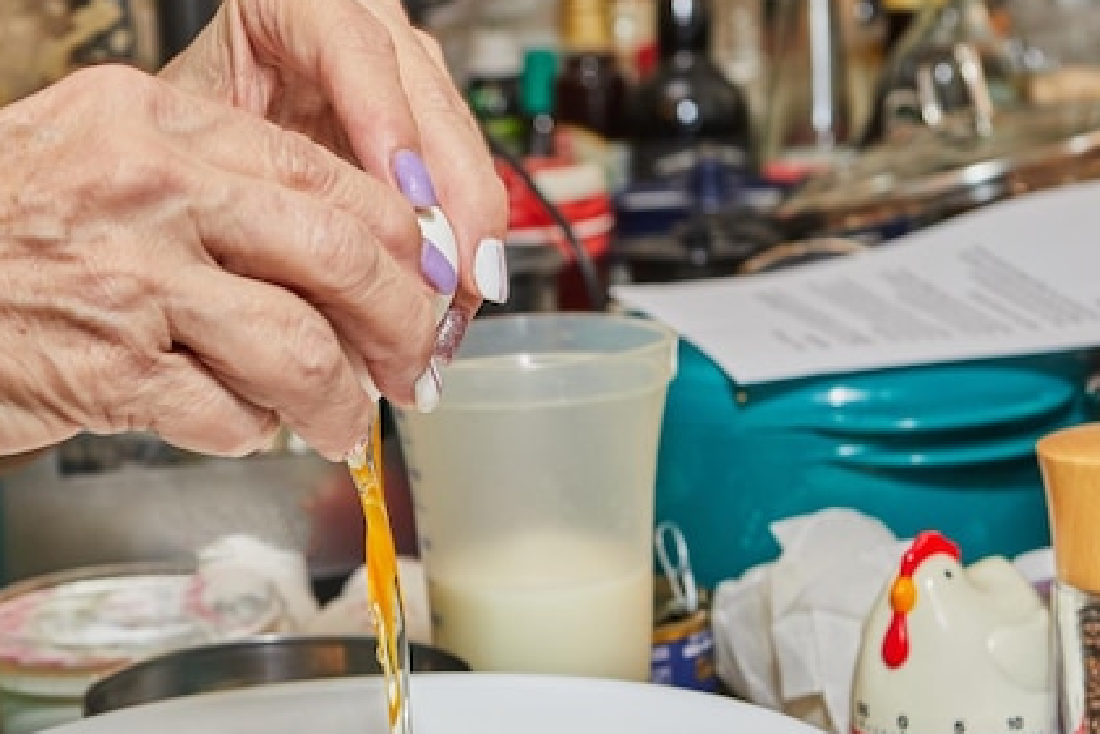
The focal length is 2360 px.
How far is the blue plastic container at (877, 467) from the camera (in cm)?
116.5
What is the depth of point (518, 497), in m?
1.045
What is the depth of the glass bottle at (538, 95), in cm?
186.1
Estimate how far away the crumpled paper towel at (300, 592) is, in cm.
123.3
